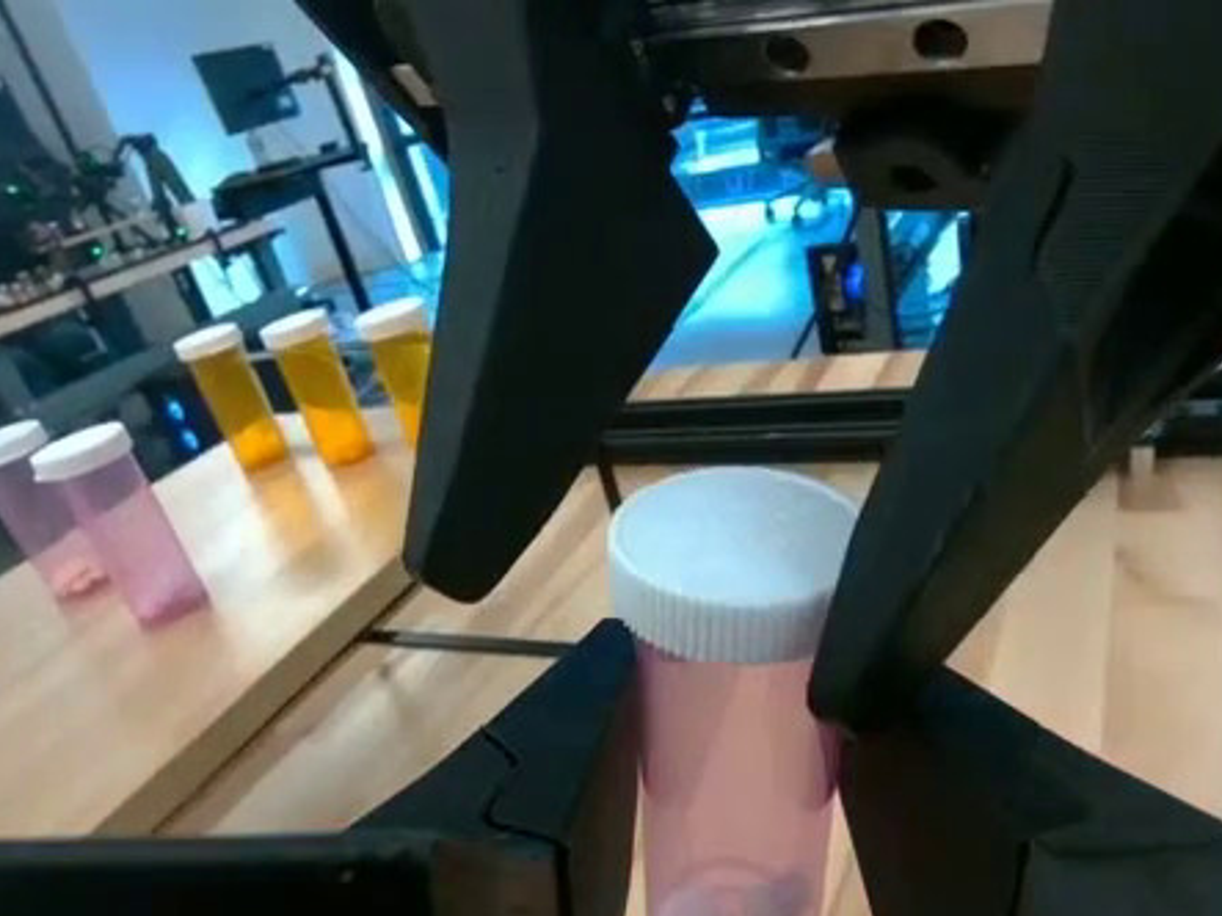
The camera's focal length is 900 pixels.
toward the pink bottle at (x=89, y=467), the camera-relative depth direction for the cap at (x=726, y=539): farther
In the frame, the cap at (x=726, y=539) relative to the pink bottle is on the right.
